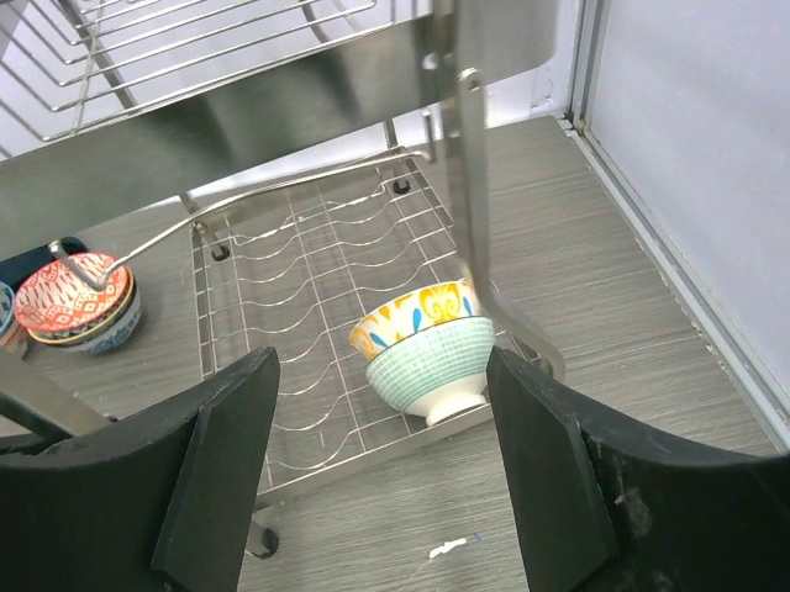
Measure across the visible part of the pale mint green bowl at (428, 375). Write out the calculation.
True size ≈ 6.9 cm
Edge pixels: (421, 330), (456, 414)
Size in pixels = √((456 − 421)² + (414 − 330)²) = 91 px
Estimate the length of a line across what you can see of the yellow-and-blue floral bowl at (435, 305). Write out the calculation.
True size ≈ 3.0 cm
Edge pixels: (402, 295), (418, 331)
Size in pixels = √((418 − 402)² + (331 − 295)²) = 39 px
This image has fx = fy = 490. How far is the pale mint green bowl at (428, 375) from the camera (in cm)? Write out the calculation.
Depth = focal length × true size / size in pixels = 490 × 6.9 / 91 = 37.2 cm
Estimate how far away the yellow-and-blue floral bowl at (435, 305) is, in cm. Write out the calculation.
Depth = focal length × true size / size in pixels = 490 × 3.0 / 39 = 37.7 cm
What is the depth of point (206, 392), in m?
0.105
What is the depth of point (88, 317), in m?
0.569
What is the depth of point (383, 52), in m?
0.157
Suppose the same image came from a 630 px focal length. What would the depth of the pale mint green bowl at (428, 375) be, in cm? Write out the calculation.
Depth = focal length × true size / size in pixels = 630 × 6.9 / 91 = 47.8 cm
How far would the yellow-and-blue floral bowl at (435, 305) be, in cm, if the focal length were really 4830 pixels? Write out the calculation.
Depth = focal length × true size / size in pixels = 4830 × 3.0 / 39 = 371.5 cm
